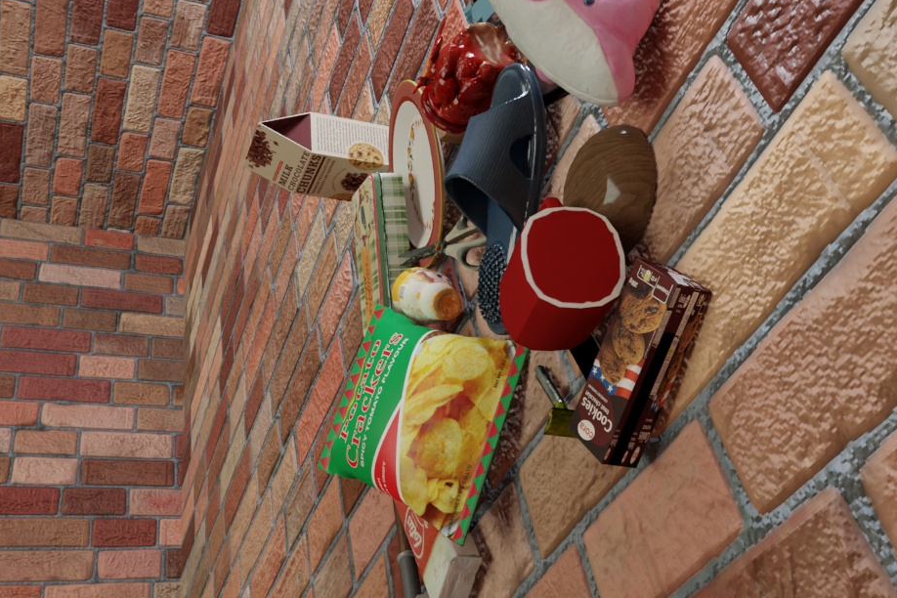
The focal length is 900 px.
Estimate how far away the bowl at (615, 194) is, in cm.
74.1
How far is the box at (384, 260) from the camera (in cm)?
114.9
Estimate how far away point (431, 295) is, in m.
0.981
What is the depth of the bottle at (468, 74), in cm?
95.1
